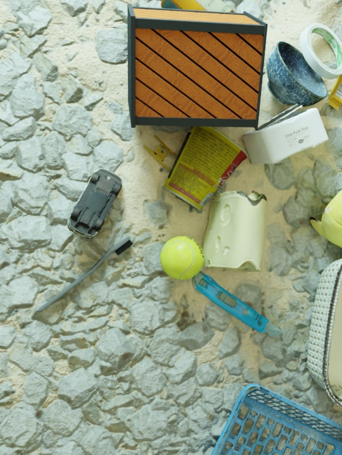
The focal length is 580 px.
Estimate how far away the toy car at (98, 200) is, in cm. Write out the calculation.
Edges: (110, 172), (79, 234)
Physical size ≈ 10.2 cm
Size in pixels = √((110 − 79)² + (234 − 172)²) = 69 px
Distance from the camera = focal length × physical size ÷ size in pixels = 580 × 10.2 ÷ 69 = 85.7 cm
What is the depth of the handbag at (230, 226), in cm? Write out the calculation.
Edges: (234, 191), (234, 269)
Physical size ≈ 11.7 cm
Size in pixels = 269 − 191 = 78 px
Distance from the camera = focal length × physical size ÷ size in pixels = 580 × 11.7 ÷ 78 = 87.0 cm
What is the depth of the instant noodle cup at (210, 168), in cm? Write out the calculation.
Edges: (225, 135), (175, 195)
Physical size ≈ 11.8 cm
Size in pixels = √((225 − 175)² + (195 − 135)²) = 78 px
Distance from the camera = focal length × physical size ÷ size in pixels = 580 × 11.8 ÷ 78 = 87.7 cm
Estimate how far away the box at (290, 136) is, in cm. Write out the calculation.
Edges: (247, 153), (324, 124)
Physical size ≈ 12.7 cm
Size in pixels = √((324 − 247)² + (153 − 124)²) = 82 px
Distance from the camera = focal length × physical size ÷ size in pixels = 580 × 12.7 ÷ 82 = 89.8 cm
